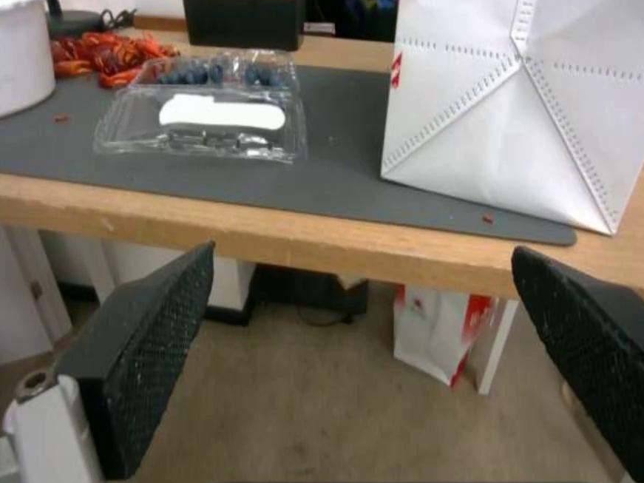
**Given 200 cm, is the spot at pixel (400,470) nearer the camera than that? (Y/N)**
Y.

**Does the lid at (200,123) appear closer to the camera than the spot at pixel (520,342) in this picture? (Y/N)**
Y.

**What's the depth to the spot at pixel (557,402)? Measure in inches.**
45 in.

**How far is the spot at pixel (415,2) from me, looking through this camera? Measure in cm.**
27 cm.

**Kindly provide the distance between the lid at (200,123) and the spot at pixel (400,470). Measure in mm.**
930 mm.

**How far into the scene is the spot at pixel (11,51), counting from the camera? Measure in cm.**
41 cm.

